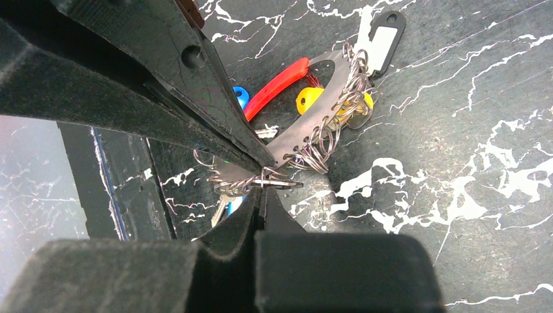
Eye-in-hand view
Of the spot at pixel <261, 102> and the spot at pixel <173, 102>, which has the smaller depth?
Closer: the spot at pixel <173, 102>
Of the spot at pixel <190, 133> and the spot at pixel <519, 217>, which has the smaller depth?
Closer: the spot at pixel <190, 133>
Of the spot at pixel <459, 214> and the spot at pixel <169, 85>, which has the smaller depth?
Closer: the spot at pixel <169, 85>
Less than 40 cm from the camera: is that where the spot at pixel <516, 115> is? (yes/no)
yes
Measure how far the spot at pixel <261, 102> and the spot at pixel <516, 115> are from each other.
Close to 17.2 cm.
